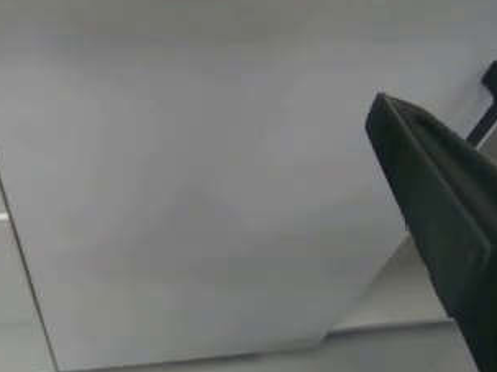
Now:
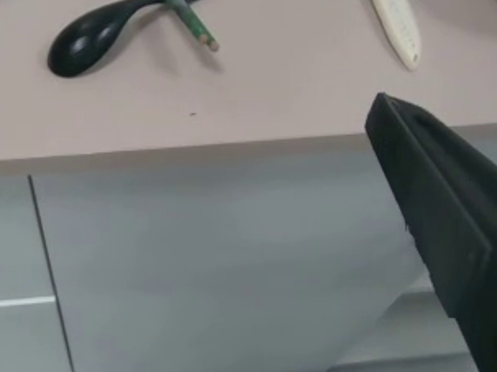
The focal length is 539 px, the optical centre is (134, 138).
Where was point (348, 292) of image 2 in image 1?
[350, 222]
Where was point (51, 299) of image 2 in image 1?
[3, 216]
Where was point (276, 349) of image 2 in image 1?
[269, 302]
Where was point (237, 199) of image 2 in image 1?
[214, 64]
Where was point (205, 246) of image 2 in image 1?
[180, 141]
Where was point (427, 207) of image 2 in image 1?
on the gripper
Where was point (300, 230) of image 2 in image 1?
[294, 121]
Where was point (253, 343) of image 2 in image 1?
[243, 292]
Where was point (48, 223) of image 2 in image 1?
out of view
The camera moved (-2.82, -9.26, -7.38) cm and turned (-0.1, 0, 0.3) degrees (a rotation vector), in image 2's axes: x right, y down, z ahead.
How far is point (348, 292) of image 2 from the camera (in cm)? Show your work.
Match in image 1: (350, 222)
Lens distortion: small
With the camera's turn undone = (350, 222) rotated by (0.1, 0, -0.3) degrees = (350, 220)
Parallax in y = 220 - 292 = -72 px
Pixels from centre = 220 - 138 = 82 px
Depth = (focal length * move down - pixels from centre * move ahead) / parallax = (539 * (-9.26) - 82 * (-7.38)) / (-72) = (-4991.14 - (-605.16)) / (-72) = -4385.98 / (-72) = 60.9 cm
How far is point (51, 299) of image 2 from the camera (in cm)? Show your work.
Match in image 1: (3, 216)
Lens distortion: small
With the camera's turn undone = (3, 216) rotated by (0.1, 0, -0.3) degrees = (3, 216)
Parallax in y = 216 - 299 = -83 px
Pixels from centre = 216 - 138 = 78 px
Depth = (focal length * move down - pixels from centre * move ahead) / parallax = (539 * (-9.26) - 78 * (-7.38)) / (-83) = (-4991.14 - (-575.64)) / (-83) = -4415.5 / (-83) = 53.2 cm
